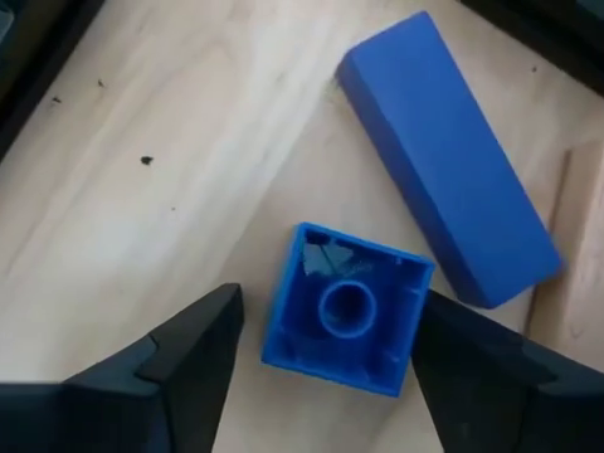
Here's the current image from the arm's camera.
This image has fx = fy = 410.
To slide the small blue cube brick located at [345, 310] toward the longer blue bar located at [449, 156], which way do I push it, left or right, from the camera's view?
right
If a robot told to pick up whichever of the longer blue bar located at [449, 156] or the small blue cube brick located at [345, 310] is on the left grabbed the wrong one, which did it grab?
the longer blue bar
